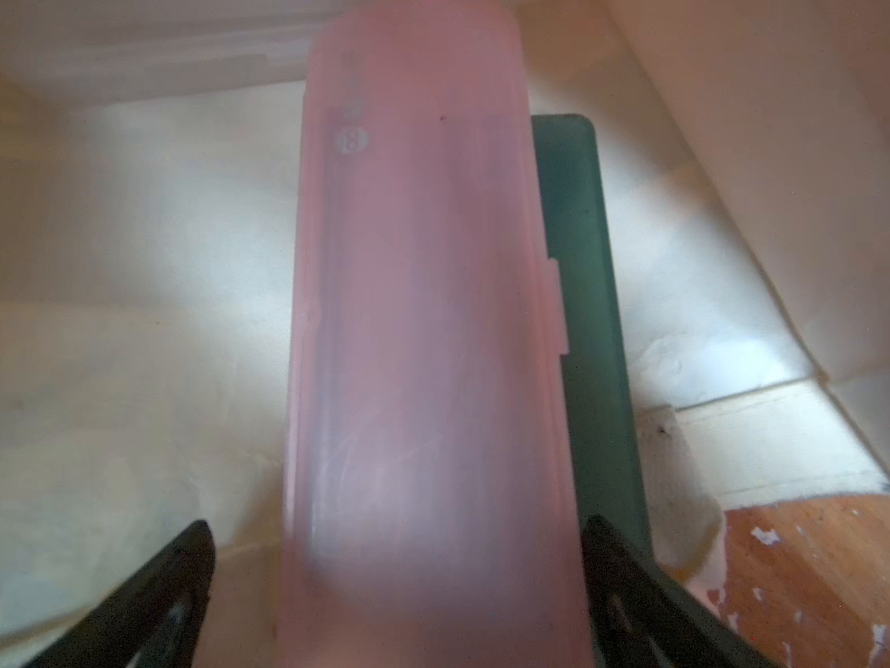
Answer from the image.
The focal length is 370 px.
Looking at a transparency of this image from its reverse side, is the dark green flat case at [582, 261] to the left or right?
left

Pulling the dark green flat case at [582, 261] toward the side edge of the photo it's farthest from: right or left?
left

